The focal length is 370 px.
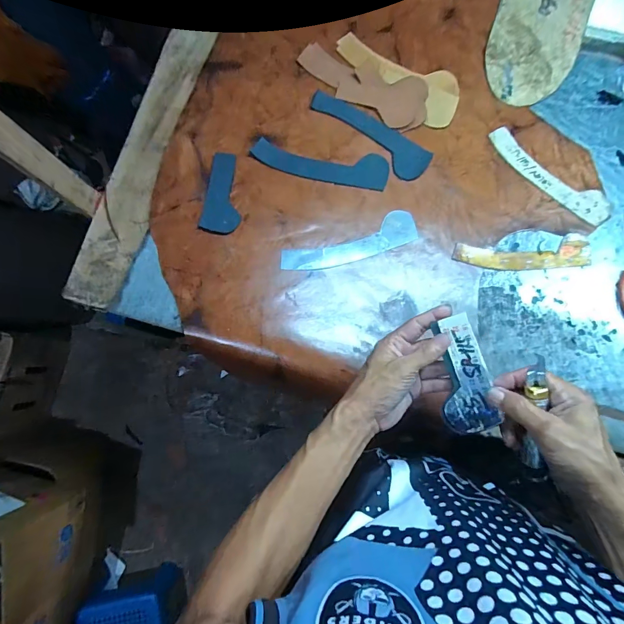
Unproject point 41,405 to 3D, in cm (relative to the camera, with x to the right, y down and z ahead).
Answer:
(-89.5, 30.9, 122.0)

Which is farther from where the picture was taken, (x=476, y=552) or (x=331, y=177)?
(x=331, y=177)

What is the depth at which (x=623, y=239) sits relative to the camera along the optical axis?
538 mm

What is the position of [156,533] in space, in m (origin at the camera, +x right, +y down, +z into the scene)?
(-0.549, 0.783, 1.304)

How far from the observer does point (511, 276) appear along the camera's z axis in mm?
529

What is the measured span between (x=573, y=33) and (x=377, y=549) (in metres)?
0.80

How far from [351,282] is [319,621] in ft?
1.23

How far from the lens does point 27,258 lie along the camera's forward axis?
122.6 cm

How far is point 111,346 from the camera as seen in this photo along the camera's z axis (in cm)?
131.8

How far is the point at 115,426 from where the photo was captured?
1.31m

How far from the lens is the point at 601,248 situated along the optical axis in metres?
0.53

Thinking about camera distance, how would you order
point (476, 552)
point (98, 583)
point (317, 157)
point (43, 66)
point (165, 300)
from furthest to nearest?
point (98, 583) > point (43, 66) > point (317, 157) > point (165, 300) > point (476, 552)

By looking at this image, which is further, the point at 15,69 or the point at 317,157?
the point at 15,69

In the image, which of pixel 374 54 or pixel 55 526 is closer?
pixel 374 54

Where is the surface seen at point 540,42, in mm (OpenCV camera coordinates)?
(370, -435, 596)

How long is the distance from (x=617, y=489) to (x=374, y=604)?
229mm

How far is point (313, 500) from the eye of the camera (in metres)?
0.35

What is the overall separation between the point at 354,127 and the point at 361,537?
0.54 meters

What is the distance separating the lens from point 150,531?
1307mm

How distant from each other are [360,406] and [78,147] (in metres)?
1.47

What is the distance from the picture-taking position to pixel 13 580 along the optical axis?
32.50 inches

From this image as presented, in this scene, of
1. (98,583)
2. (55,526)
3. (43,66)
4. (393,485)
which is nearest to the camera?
(393,485)

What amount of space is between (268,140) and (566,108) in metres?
0.48
